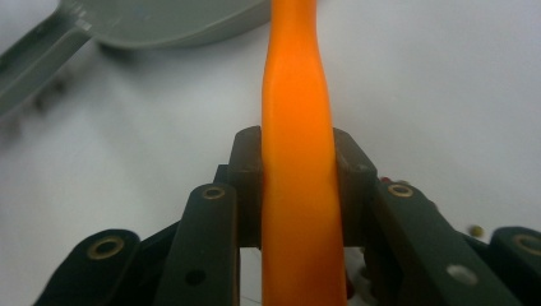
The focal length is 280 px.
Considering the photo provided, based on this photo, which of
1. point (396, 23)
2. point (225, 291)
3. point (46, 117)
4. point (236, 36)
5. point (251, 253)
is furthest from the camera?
point (46, 117)

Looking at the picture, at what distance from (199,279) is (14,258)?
0.20m

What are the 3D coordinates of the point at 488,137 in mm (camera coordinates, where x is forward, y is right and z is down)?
(132, 105, -8)

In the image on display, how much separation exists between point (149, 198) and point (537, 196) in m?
0.20

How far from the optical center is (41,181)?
0.19m

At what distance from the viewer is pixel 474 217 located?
124 millimetres

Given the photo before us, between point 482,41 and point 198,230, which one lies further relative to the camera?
point 482,41

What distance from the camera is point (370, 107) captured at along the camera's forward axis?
0.490 ft

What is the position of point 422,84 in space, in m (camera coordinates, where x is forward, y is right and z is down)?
(0.146, 0.081, -0.036)

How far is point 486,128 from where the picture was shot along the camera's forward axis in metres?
0.13

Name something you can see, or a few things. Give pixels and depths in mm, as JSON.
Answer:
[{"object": "orange handle", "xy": [297, 128], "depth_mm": 86}]

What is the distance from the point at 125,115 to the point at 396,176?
0.563ft

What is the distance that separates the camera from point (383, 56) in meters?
0.15

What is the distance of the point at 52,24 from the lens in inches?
6.83

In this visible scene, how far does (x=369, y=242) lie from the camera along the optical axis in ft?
0.25

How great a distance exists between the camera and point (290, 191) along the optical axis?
79 millimetres

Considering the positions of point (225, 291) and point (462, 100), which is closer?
point (225, 291)

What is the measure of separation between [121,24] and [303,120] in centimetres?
17.1
